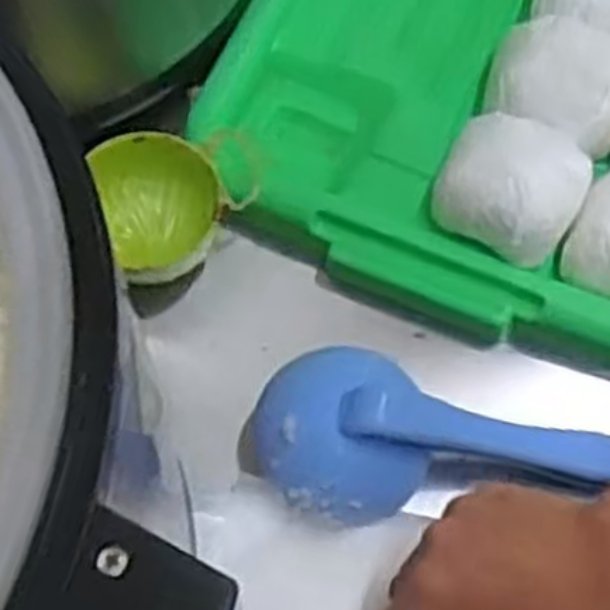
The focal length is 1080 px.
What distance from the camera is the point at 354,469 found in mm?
559

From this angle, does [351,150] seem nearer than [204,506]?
No

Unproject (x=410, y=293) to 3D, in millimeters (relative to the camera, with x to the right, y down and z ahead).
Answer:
(62, -7, 633)

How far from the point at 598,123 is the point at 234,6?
248 mm

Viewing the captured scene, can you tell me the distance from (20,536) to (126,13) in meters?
0.443

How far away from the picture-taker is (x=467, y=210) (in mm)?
615

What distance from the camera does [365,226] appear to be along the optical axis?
63.6 centimetres

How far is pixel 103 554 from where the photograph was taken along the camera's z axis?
0.904ft

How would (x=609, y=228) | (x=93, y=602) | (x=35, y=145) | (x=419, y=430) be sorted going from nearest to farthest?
(x=93, y=602)
(x=35, y=145)
(x=419, y=430)
(x=609, y=228)

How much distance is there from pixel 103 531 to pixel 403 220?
0.390 m

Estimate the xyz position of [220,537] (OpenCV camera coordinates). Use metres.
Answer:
(-0.045, 0.124, 0.579)

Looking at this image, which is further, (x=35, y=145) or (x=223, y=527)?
(x=223, y=527)

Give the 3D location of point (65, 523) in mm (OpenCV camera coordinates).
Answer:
(-61, 56, 278)

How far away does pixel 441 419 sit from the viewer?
554mm

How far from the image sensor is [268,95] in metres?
0.698

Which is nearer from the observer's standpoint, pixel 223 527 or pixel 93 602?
pixel 93 602

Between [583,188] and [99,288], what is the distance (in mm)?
374

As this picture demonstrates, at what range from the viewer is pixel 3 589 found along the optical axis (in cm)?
27.2

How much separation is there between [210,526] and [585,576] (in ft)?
0.686

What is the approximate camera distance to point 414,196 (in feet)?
2.126

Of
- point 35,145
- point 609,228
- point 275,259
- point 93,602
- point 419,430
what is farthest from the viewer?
point 275,259

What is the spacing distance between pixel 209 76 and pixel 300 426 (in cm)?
26.9

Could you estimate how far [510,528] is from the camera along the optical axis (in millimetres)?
475
